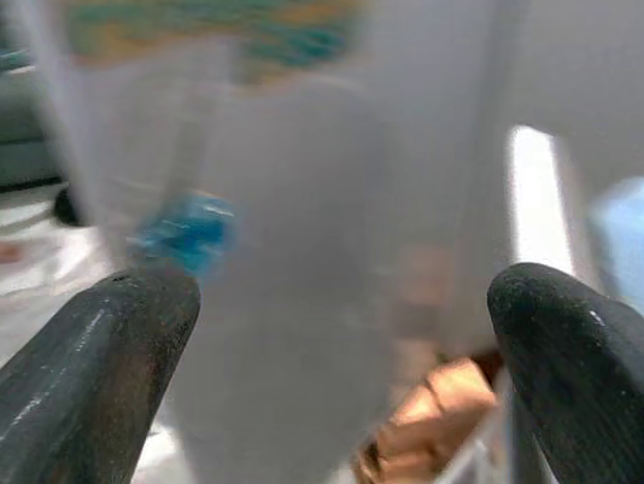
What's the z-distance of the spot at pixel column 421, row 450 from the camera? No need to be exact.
82 cm
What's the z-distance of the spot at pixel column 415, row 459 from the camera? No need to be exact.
83 cm
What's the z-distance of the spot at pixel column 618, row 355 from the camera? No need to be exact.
7 cm
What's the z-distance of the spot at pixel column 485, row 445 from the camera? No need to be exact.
74 cm
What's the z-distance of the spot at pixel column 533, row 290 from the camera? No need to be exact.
9 cm
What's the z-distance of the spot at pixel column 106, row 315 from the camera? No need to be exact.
7 cm
